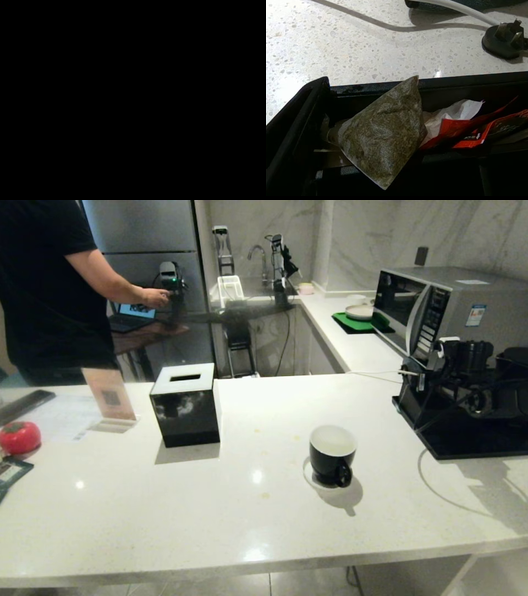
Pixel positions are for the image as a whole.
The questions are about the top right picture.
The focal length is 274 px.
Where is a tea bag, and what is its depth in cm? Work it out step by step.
Position in the image: (382, 134)
Endpoints: (353, 164), (421, 101)
Apparent size = √((421 − 353)² + (164 − 101)²) = 93 px
Physical size ≈ 4.0 cm
Distance = focal length × physical size ÷ apparent size = 274 × 4.0 ÷ 93 = 11.8 cm
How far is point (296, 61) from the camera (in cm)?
24.4
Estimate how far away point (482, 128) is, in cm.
13.4
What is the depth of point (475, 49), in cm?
27.8
